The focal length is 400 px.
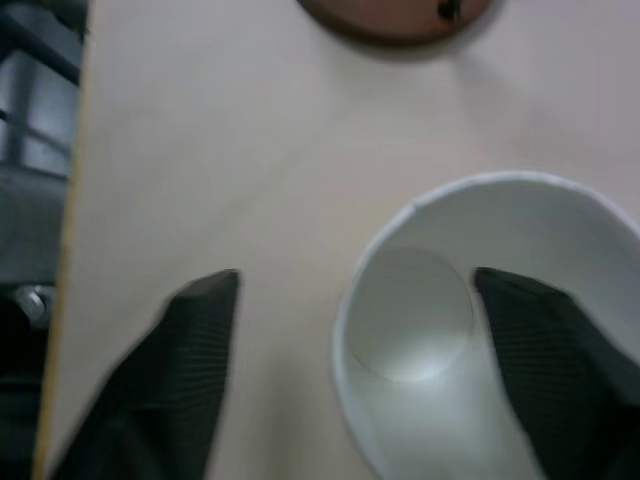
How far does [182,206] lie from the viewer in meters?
0.163

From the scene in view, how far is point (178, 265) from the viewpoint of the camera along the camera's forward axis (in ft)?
0.526

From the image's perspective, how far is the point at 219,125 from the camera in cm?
16.7

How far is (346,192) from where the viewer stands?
16.8 centimetres

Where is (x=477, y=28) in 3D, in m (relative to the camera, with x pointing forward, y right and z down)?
(0.178, 0.074, -0.096)

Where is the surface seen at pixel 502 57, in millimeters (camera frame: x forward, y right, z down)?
(178, 85, -83)

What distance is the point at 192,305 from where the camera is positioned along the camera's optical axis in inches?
2.92

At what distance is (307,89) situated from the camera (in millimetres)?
171

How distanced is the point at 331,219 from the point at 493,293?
84mm

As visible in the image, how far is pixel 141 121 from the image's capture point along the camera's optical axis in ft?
0.541

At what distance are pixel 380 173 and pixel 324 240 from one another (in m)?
0.038

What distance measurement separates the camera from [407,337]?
0.153 metres

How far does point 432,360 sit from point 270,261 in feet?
0.246

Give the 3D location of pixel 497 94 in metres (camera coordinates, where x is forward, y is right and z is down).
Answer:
(0.177, 0.082, -0.066)

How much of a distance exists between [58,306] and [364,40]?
171 mm

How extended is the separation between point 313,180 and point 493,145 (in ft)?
0.269

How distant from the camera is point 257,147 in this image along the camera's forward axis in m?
0.168

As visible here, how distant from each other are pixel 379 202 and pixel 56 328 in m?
0.141
